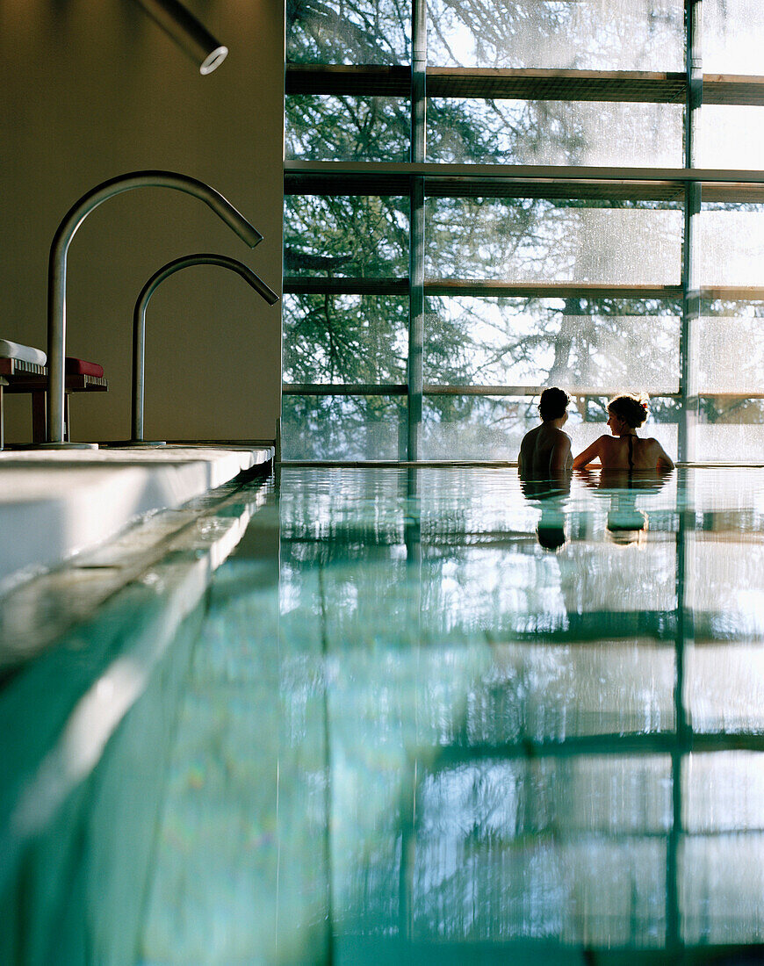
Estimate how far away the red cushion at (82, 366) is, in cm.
432.0
